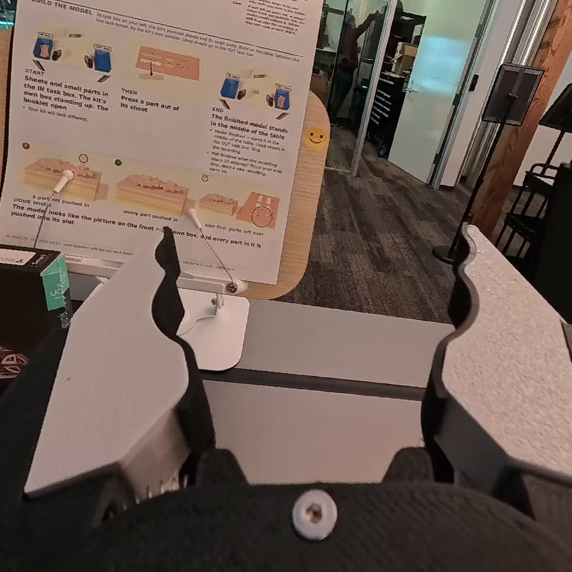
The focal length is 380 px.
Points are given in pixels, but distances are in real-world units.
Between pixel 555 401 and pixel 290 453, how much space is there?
0.386 m

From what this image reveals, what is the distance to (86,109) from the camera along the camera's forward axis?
1.241 ft

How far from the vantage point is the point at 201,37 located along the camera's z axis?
14.41 inches

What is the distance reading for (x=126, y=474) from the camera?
0.216ft

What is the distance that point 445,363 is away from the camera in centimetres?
7.5

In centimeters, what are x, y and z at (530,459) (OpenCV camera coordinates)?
(3.9, 2.7, 6.0)

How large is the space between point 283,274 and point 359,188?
340.0cm

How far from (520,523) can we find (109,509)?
0.190 ft

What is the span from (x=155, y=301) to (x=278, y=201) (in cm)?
32.4

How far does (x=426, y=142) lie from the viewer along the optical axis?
4.070 meters

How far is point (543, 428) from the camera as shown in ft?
0.208

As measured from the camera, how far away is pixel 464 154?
12.699 ft

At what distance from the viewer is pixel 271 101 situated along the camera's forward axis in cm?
37.7

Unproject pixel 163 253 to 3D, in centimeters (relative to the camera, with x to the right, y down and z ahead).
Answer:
(-3.7, -1.1, 12.0)

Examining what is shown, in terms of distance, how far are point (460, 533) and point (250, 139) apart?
39.0 cm

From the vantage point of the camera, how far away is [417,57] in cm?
415.1

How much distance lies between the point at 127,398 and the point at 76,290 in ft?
1.899

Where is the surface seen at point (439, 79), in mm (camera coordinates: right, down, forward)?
(1685, -2276, 3802)
